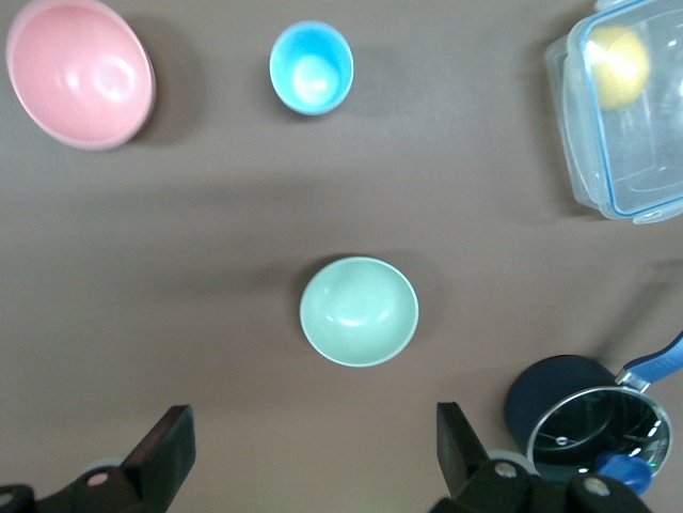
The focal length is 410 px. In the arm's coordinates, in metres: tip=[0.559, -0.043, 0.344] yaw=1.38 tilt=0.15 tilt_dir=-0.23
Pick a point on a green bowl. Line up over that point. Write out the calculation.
Green bowl: pixel (359, 312)
Spot straight below the gripper: (333, 231)
Gap right in the picture ≈ 0.030 m
Gap up in the picture ≈ -0.103 m
Picture right, in the arm's axes = (cos(yaw), sin(yaw)) = (cos(1.38), sin(1.38)) = (0.190, 0.982)
Picture up, in the arm's axes = (-sin(yaw), cos(yaw)) = (-0.982, 0.190)
Move = gap right * picture right + gap up * picture up = 0.030 * (0.190, 0.982) + (-0.103) * (-0.982, 0.190) = (0.107, 0.010) m
Goal = tip + move = (0.559, -0.043) + (0.107, 0.010) = (0.666, -0.033) m
Distance to move = sqrt(0.107^2 + 0.010^2) = 0.107 m
Lined up to begin with (within 0.02 m)? 0.107 >= 0.02, so no
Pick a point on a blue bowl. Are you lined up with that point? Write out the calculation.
Blue bowl: pixel (312, 59)
Spot straight below the gripper: (333, 231)
Gap right in the picture ≈ -0.019 m
Gap up in the picture ≈ 0.191 m
Picture right, in the arm's axes = (cos(yaw), sin(yaw)) = (cos(1.38), sin(1.38)) = (0.190, 0.982)
Picture up, in the arm's axes = (-sin(yaw), cos(yaw)) = (-0.982, 0.190)
Move = gap right * picture right + gap up * picture up = -0.019 * (0.190, 0.982) + 0.191 * (-0.982, 0.190) = (-0.191, 0.018) m
Goal = tip + move = (0.559, -0.043) + (-0.191, 0.018) = (0.368, -0.025) m
Distance to move = sqrt((-0.191)^2 + 0.018^2) = 0.192 m
Lined up (within 0.02 m)? 0.192 >= 0.02, so no
